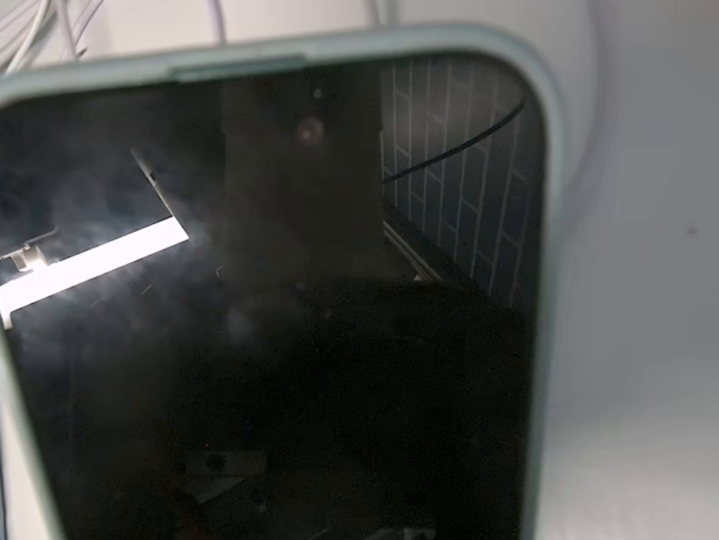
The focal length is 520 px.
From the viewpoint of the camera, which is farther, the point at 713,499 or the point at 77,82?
the point at 713,499

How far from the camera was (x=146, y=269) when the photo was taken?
0.06 metres

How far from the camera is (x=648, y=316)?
0.509 feet

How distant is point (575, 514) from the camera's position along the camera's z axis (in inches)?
6.24

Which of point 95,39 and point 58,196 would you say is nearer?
point 58,196

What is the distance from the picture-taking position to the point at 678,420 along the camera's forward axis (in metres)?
0.15

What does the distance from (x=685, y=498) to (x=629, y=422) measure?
22 millimetres

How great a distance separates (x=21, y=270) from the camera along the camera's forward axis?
60 millimetres

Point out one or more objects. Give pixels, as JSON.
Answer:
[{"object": "phone", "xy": [258, 321]}]

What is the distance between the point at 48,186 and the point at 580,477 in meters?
0.15

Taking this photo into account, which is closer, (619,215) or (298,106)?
(298,106)

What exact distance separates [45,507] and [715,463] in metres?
0.16

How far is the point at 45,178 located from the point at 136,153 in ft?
0.04

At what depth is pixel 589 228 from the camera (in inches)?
6.32

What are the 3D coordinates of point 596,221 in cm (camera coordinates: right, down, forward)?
(6.6, -1.3, 16.0)

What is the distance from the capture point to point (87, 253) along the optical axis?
6.1 cm

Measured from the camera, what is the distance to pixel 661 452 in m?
0.15

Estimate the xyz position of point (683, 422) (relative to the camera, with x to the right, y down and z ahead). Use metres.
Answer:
(0.084, 0.038, 0.152)
